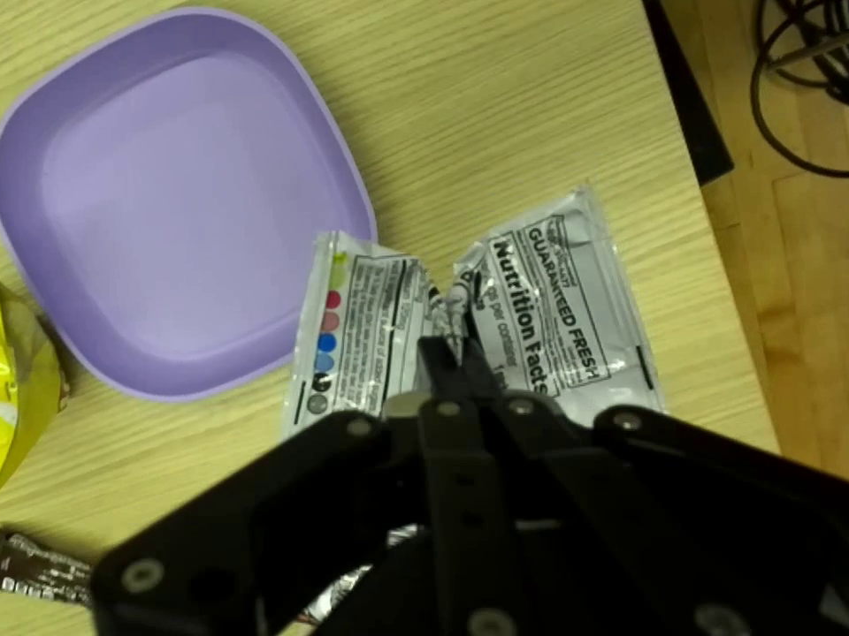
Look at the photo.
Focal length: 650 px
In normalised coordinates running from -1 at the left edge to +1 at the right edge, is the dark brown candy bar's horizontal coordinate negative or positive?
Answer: Negative.
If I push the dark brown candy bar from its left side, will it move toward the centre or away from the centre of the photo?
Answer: Toward the centre.
